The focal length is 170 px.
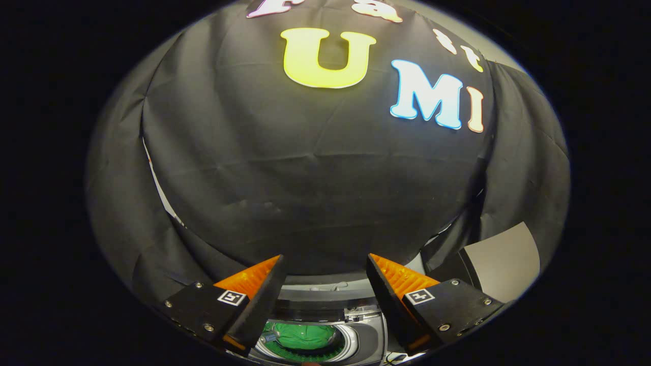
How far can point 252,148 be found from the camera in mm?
493

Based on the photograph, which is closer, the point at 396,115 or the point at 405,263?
the point at 396,115

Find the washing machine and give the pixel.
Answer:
(364, 332)

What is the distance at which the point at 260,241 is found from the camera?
2.283 ft

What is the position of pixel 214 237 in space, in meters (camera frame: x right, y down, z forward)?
(-0.514, 0.244, 0.585)

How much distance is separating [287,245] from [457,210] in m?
1.112

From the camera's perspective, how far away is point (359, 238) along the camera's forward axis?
849 mm

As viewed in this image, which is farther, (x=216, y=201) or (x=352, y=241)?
(x=352, y=241)

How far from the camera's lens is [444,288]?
0.201 ft

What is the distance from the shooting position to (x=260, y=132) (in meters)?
0.475

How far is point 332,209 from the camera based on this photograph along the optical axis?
0.720 metres

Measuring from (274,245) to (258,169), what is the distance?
1.450ft

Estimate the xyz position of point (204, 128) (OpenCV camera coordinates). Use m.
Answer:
(-0.384, -0.216, 0.368)

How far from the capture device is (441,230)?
1.004 meters

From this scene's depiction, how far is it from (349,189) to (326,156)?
18.9 cm

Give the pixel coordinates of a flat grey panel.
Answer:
[503, 262]

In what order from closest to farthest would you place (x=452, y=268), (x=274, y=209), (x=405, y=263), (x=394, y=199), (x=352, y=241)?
(x=452, y=268), (x=274, y=209), (x=394, y=199), (x=352, y=241), (x=405, y=263)

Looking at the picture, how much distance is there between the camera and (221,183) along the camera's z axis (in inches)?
19.48

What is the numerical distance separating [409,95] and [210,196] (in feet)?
2.865
